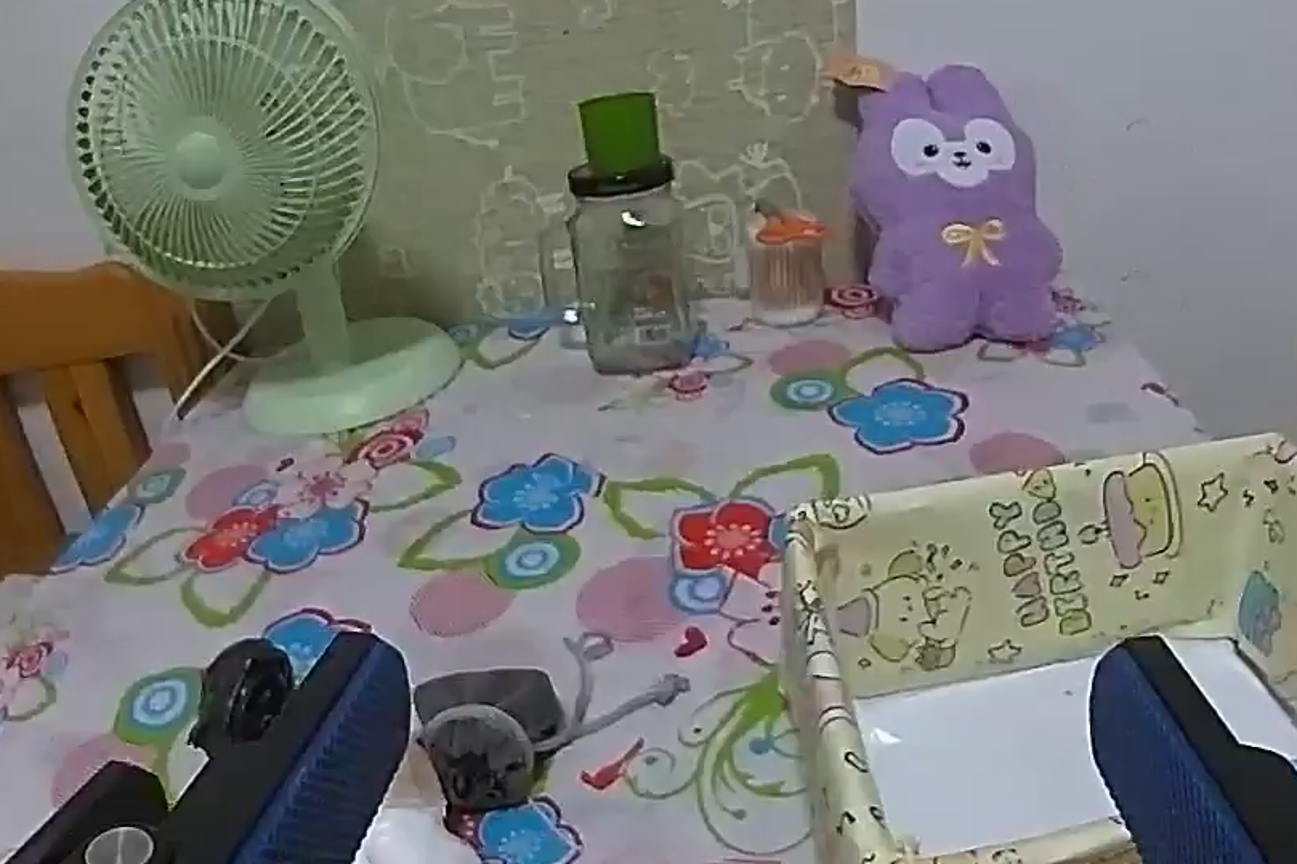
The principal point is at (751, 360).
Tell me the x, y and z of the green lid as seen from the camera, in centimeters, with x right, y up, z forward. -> [-8.6, 16.9, 62.9]
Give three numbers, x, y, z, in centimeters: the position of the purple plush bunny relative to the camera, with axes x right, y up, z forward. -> [13.9, 14.3, 66.9]
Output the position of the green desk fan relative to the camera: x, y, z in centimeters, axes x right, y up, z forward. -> [-30.8, 15.2, 51.2]
